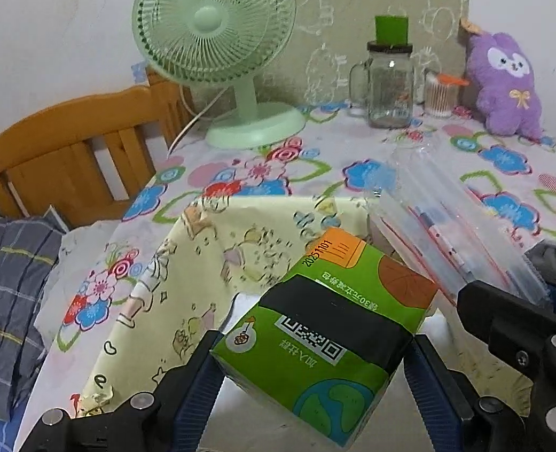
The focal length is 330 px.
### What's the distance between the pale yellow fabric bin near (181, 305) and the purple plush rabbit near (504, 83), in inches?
~22.8 inches

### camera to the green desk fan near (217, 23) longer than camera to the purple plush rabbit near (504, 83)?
Nope

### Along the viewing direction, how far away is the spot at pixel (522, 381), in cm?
~11.0 centimetres

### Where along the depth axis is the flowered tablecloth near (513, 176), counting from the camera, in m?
~0.356 metres

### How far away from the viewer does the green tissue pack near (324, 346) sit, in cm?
~9.6 centimetres

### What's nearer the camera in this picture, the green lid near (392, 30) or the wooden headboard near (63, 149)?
The green lid

